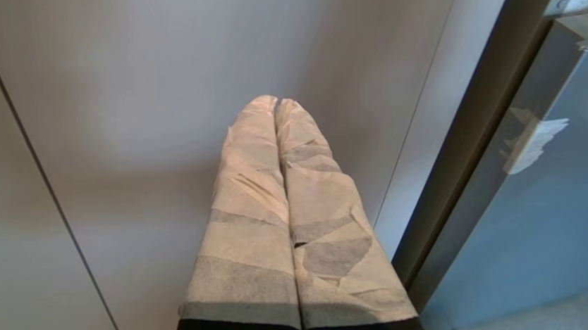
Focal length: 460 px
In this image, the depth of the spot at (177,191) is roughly 550 mm.
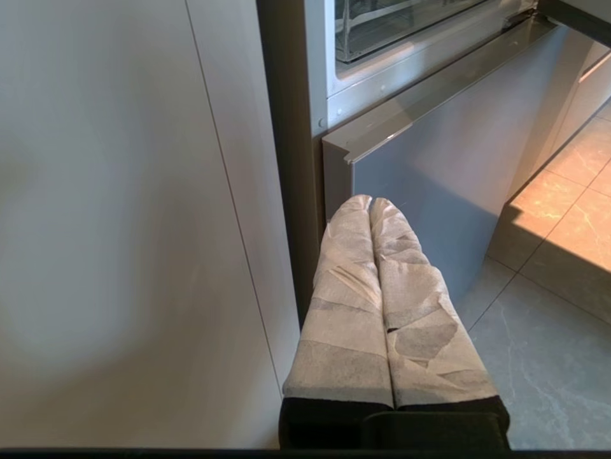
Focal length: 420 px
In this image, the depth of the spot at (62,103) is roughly 287 mm.
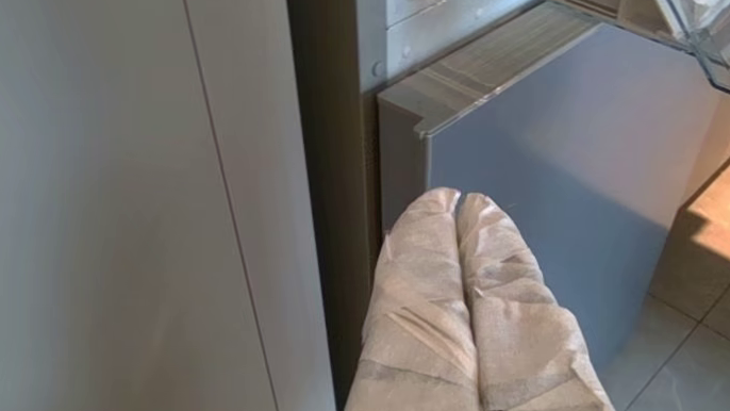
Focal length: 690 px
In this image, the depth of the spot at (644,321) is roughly 1279 mm.
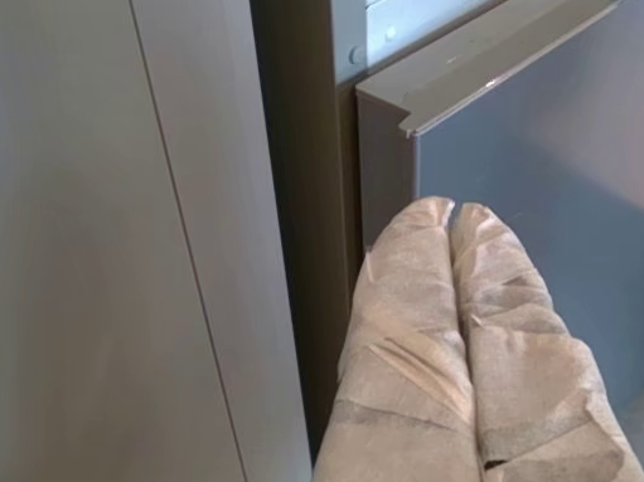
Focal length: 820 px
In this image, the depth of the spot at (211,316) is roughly 511 mm.
